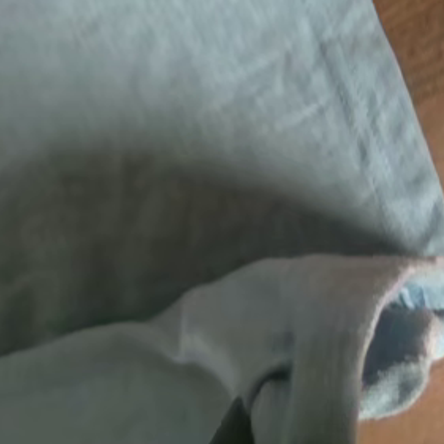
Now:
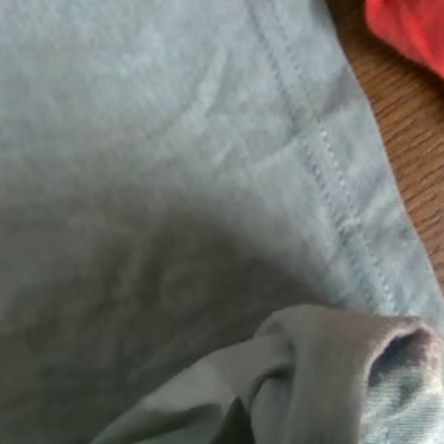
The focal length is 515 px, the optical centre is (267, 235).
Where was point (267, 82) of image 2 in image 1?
out of view
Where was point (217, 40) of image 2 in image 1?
out of view
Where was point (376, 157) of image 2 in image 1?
out of view
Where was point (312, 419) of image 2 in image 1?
on the gripper
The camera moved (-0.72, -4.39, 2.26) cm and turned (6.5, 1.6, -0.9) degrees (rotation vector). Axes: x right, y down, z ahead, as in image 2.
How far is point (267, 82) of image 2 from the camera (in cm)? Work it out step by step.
Same point in image 1: out of view, so can't triangulate
Depth by eye ≈ 15.0 cm
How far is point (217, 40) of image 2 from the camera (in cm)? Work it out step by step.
Same point in image 1: out of view, so can't triangulate
Depth by eye ≈ 14.9 cm
